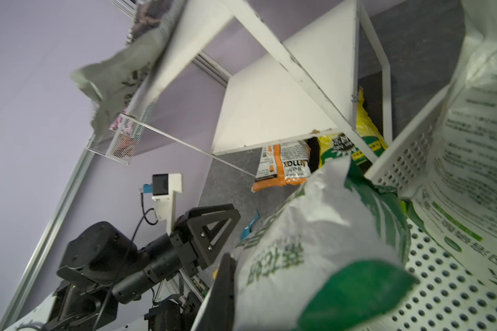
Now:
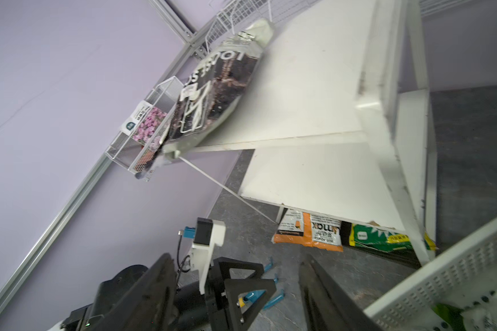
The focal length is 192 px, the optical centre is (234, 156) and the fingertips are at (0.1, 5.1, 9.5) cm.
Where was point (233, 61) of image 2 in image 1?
[150, 2]
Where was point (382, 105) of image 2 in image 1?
out of view
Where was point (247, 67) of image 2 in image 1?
[164, 5]
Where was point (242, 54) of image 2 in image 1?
out of view
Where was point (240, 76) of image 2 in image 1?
[157, 13]
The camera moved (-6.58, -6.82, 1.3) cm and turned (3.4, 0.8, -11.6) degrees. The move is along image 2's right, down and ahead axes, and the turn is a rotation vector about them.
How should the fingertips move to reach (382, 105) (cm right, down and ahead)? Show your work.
Match in image 1: out of view, so can't triangulate
Depth by eye ≈ 9.2 cm
Right of the camera = (x − centre x) × depth ÷ focal length = (382 − 234) × 9.2 ÷ 192 = 7.1 cm
Down from the camera = (y − centre y) × depth ÷ focal length = (105 − 156) × 9.2 ÷ 192 = -2.4 cm
From the fingertips = (right, down, depth) − fingertips = (7.1, -2.4, 9.2) − (0.1, 5.1, 9.5) = (7.0, -7.5, -0.3) cm
Would closing now pinch that exact spot? no
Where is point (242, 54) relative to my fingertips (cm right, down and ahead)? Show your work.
Match in image 1: out of view, so can't triangulate
Depth by eye ≈ 22.6 cm
Right of the camera ≈ 1.0 cm
Down from the camera ≈ -11.3 cm
From the fingertips = (right, down, depth) − fingertips = (1.0, -11.3, 22.6) − (0.1, 5.1, 9.5) = (0.9, -16.4, 13.1) cm
Would closing now pinch that exact spot? no
